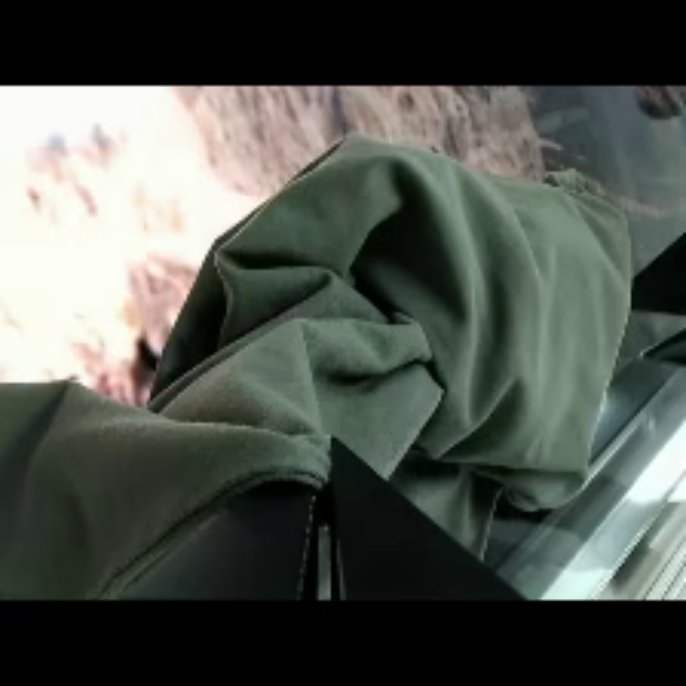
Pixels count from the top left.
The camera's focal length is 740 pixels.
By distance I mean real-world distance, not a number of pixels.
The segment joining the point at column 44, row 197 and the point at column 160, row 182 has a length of 4.7cm.
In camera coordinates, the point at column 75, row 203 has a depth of 26.7cm.
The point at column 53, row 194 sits 26.1cm from the camera.
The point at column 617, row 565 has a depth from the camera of 54.2cm.
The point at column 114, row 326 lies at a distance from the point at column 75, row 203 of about 4.7cm.
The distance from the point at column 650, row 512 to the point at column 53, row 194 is 50.7cm.
